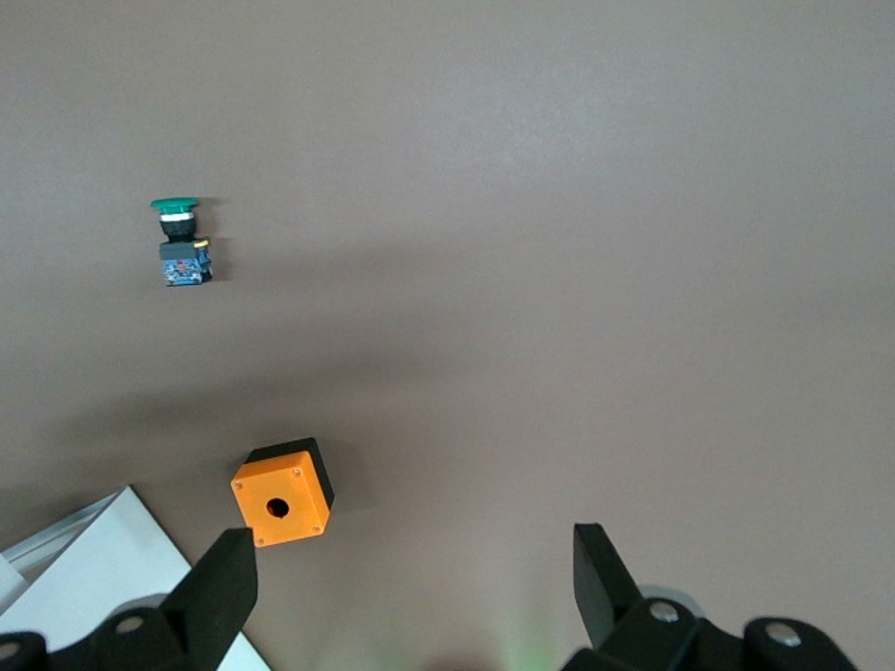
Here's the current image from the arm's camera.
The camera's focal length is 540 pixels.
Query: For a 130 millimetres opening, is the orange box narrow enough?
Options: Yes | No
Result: Yes
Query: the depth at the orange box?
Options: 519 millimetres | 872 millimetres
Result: 519 millimetres
